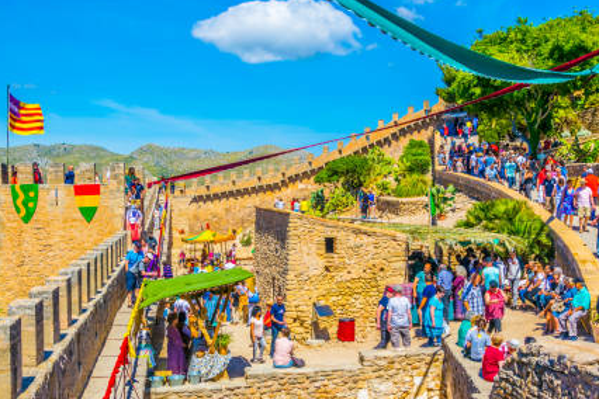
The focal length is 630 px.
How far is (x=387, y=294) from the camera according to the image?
39.0 feet

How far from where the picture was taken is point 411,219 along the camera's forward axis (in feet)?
81.7

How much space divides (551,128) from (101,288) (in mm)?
22685

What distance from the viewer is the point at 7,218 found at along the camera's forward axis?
68.2ft

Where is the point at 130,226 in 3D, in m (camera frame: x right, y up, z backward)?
(-5.17, -0.84, -19.60)

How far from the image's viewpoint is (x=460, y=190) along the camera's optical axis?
2454 centimetres

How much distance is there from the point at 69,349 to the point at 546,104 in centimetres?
2145

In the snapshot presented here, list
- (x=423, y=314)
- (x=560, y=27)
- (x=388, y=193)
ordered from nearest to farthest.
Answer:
(x=423, y=314) → (x=388, y=193) → (x=560, y=27)

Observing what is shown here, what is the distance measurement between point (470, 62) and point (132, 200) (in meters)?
20.7

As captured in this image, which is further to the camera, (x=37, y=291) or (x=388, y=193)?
(x=388, y=193)

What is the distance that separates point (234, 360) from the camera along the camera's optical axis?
1265 centimetres

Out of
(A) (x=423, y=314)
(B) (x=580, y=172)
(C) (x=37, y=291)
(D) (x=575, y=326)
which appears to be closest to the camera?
(C) (x=37, y=291)

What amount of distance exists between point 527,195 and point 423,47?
15.8 metres

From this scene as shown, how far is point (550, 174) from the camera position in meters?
16.7

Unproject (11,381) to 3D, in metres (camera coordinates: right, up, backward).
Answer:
(-2.49, -1.58, -5.57)

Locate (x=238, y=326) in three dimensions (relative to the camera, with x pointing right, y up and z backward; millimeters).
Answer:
(-1509, -3151, -15705)

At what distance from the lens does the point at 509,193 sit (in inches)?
737

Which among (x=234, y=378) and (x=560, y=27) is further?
(x=560, y=27)

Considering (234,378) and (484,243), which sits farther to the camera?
(484,243)

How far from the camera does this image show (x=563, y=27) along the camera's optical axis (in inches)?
1444

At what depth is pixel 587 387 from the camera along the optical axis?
18.7 ft

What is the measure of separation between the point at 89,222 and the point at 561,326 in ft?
50.5

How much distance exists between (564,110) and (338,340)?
778 inches
